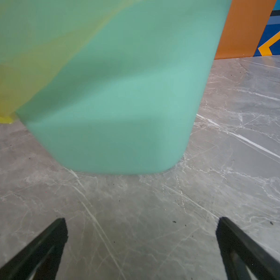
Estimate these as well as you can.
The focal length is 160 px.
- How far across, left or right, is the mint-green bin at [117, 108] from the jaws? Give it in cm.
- Left: 1.6 centimeters.
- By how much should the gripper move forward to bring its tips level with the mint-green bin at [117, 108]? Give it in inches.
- 1.8 inches.
